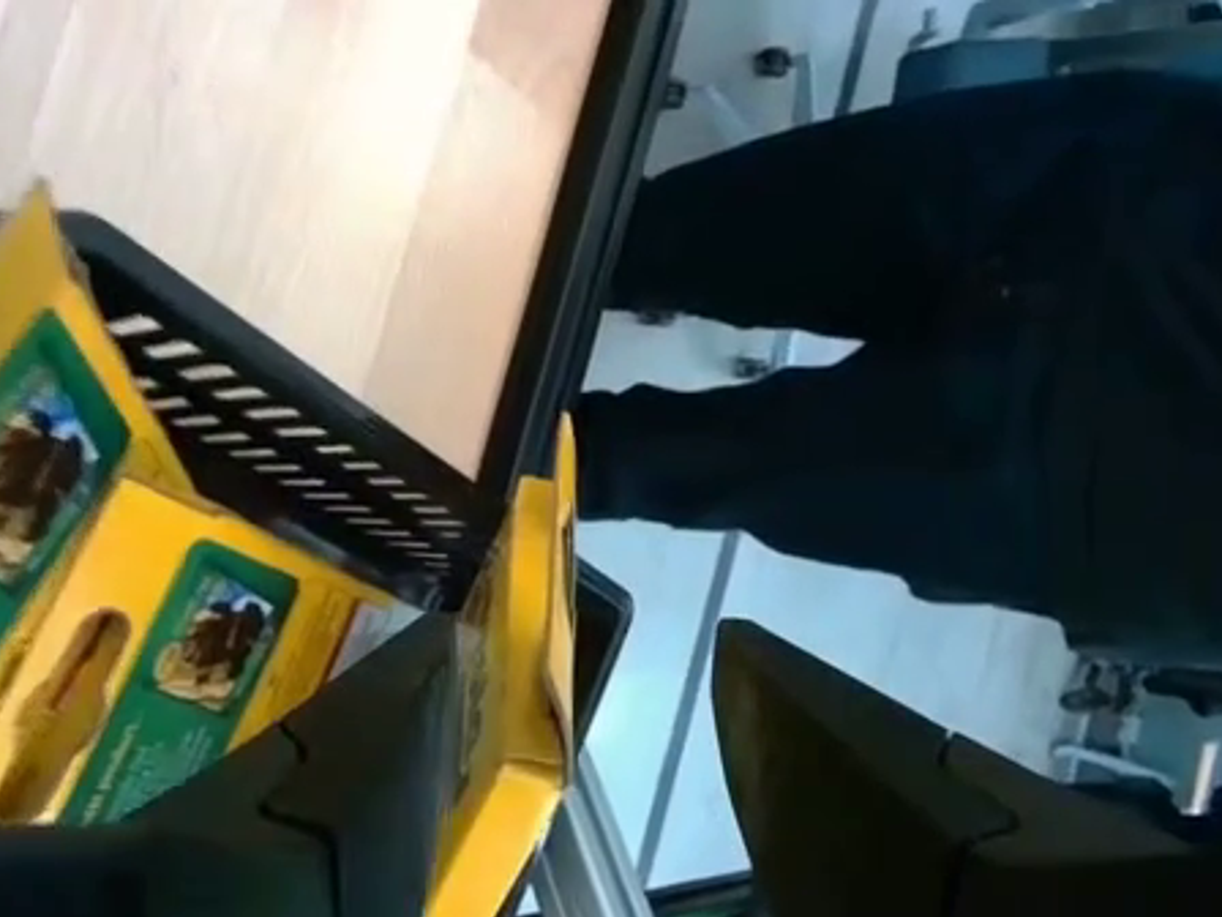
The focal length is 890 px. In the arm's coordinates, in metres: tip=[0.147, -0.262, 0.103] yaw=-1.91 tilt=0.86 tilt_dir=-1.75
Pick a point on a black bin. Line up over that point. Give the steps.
Black bin: pixel (301, 435)
Going straight down, the gripper lands at: (257, 550)
Error right in the picture ≈ 0.013 m
Error up in the picture ≈ 0.018 m
Picture right, in the arm's axes = (cos(yaw), sin(yaw)) = (cos(-1.91), sin(-1.91)) = (-0.333, -0.943)
Picture up, in the arm's axes = (-sin(yaw), cos(yaw)) = (0.943, -0.333)
Move = error right * picture right + error up * picture up = 0.013 * (-0.333, -0.943) + 0.018 * (0.943, -0.333) = (0.013, -0.018) m
New position = tip + move = (0.147, -0.262) + (0.013, -0.018) = (0.160, -0.280) m
Length of the move = sqrt(0.013^2 + (-0.018)^2) = 0.022 m
Lined up before moving (within 0.02 m)? 0.022 >= 0.02, so no
